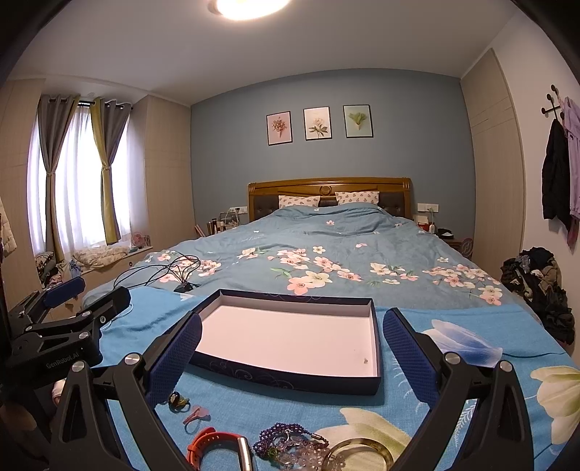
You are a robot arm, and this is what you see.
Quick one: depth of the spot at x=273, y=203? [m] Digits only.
2.42
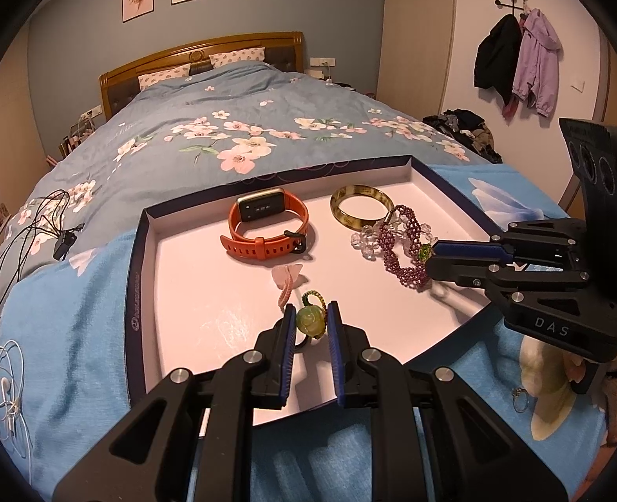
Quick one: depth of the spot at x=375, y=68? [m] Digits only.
1.91
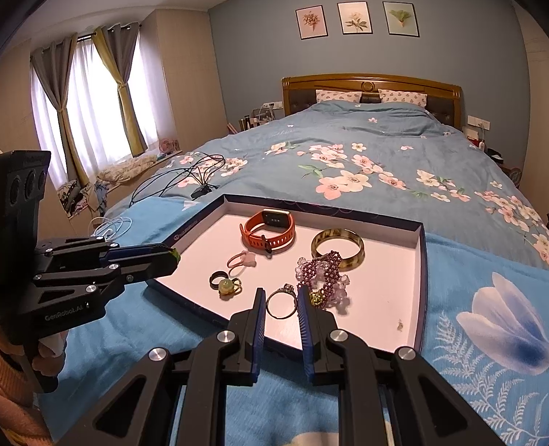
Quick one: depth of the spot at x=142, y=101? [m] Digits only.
2.01
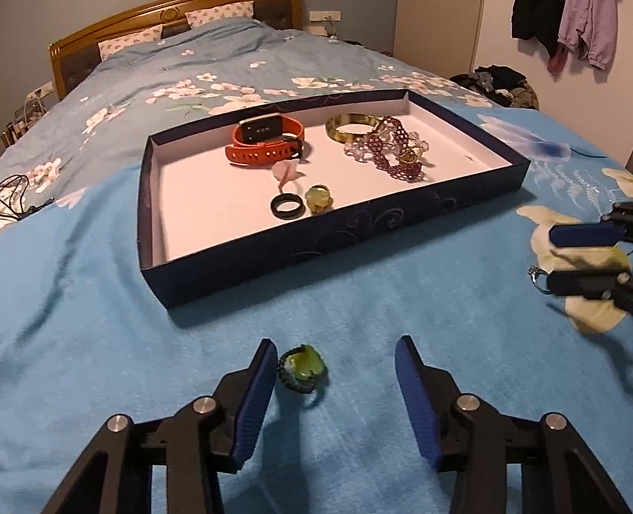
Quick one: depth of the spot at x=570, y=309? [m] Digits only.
0.14
